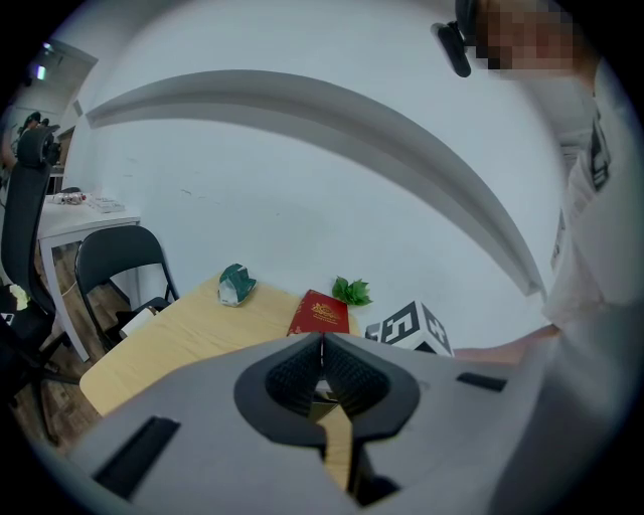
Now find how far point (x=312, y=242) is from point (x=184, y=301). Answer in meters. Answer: 0.482 meters or so.
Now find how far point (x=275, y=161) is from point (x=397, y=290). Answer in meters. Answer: 0.764 meters or so.
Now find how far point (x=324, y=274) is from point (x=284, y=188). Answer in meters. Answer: 0.381 meters or so.
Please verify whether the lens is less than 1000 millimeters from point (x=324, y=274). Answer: yep
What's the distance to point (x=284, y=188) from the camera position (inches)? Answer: Roughly 21.5 inches from the viewpoint.
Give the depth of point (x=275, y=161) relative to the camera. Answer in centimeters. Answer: The depth is 51.9 centimeters.
